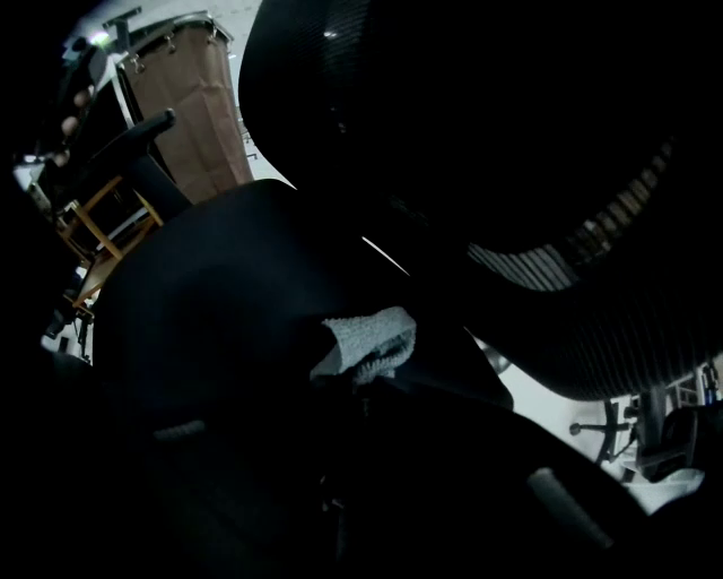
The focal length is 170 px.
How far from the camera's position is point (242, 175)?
593 millimetres

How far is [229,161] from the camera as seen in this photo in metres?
0.478
